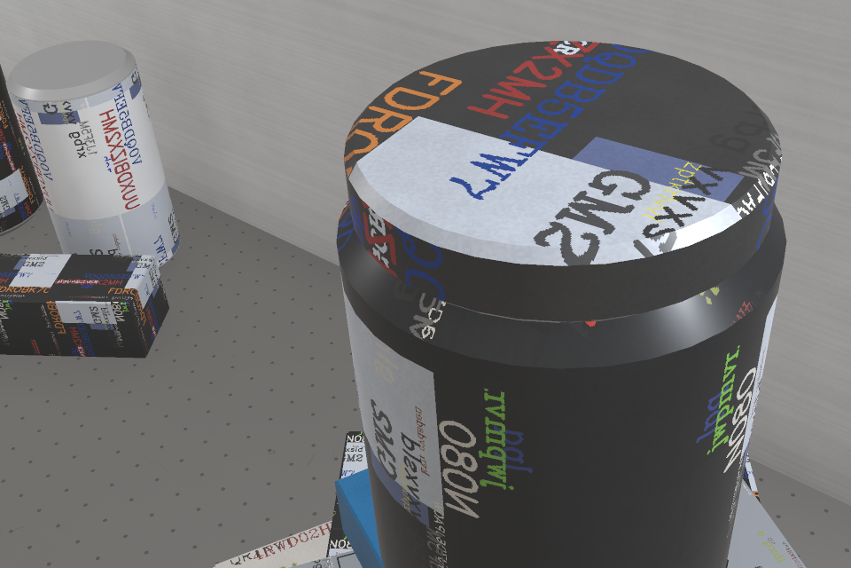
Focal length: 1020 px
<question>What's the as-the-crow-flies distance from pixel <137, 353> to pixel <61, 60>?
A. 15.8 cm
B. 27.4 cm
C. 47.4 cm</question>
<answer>A. 15.8 cm</answer>
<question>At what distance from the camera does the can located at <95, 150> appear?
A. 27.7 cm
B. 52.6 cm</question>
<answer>B. 52.6 cm</answer>
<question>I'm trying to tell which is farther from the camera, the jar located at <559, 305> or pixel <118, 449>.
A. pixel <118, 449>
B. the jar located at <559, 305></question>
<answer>A. pixel <118, 449></answer>
